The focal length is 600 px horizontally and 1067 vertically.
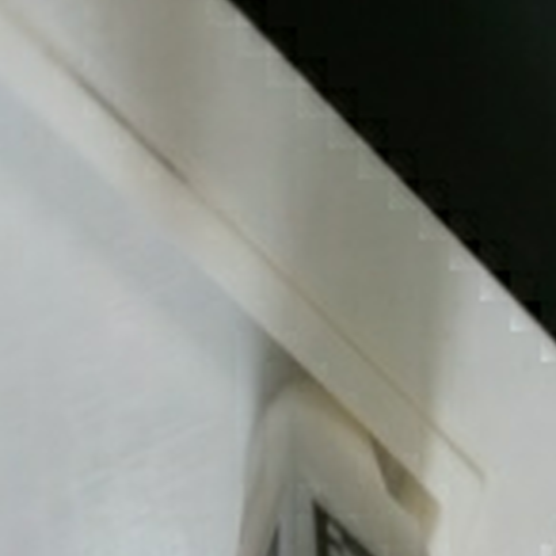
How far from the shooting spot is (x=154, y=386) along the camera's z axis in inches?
5.65

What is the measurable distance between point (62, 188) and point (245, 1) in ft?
0.153

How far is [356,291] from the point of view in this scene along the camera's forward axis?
11.6cm

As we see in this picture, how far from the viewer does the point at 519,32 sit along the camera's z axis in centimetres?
13.9

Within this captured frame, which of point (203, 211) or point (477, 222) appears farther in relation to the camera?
point (477, 222)

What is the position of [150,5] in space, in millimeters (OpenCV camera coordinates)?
(-22, -27, 111)

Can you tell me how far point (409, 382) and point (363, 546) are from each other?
0.027 m

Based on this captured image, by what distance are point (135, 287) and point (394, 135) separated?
6.3 centimetres

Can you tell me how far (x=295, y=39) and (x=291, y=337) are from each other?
0.141 feet

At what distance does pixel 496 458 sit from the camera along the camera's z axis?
0.118 m

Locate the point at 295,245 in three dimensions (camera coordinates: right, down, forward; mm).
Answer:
(3, -3, 115)

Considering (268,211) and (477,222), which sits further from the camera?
(477,222)

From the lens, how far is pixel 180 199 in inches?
4.51

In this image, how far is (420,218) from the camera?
114 millimetres

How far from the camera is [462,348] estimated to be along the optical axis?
0.382ft

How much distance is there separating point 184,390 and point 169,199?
37 mm

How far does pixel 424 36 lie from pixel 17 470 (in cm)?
11.0

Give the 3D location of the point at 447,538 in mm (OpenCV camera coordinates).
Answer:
(35, 30, 119)

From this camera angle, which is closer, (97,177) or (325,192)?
(325,192)

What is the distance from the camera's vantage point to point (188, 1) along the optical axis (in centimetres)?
11.1

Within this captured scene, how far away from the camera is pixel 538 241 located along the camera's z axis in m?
0.143
